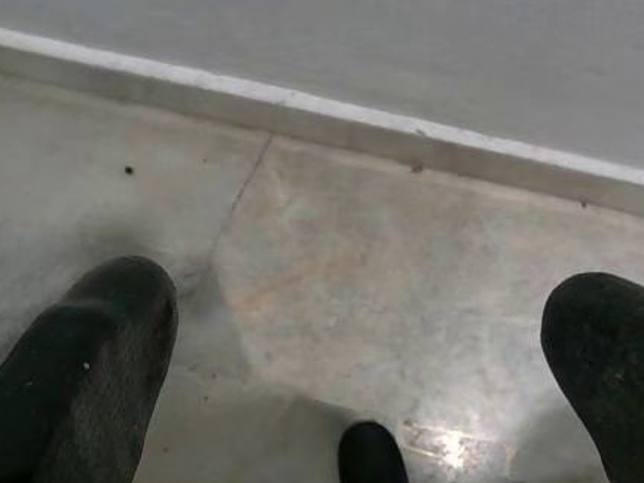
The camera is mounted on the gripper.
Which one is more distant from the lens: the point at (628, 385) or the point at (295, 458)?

point at (295, 458)

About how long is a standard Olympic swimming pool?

An Olympic swimming pool is 50 metres long.

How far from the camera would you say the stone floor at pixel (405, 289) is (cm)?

68.4

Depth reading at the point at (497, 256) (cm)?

68.9

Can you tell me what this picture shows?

A downward view of a pale, mottled stone-like floor beside a grey wall or panel with a raised edge, with dark rounded shapes reaching in from the bottom and sides.

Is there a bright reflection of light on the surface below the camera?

Yes, there is.

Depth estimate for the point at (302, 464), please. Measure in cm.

64.5

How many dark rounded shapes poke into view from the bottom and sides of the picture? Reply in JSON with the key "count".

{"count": 3}

